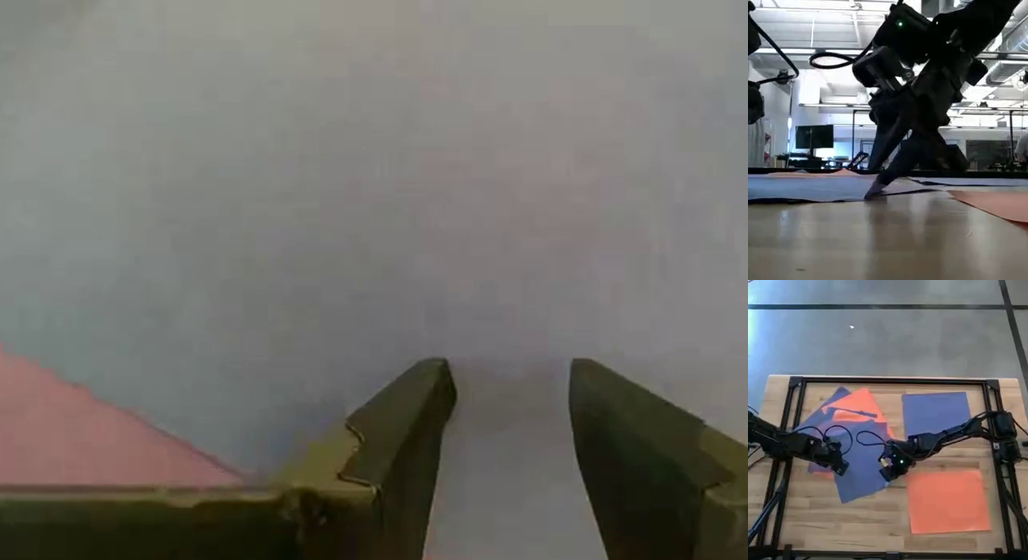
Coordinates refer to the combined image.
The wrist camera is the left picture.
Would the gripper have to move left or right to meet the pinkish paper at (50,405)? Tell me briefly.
For alignment with the pinkish paper at (50,405), the direction of travel is left.

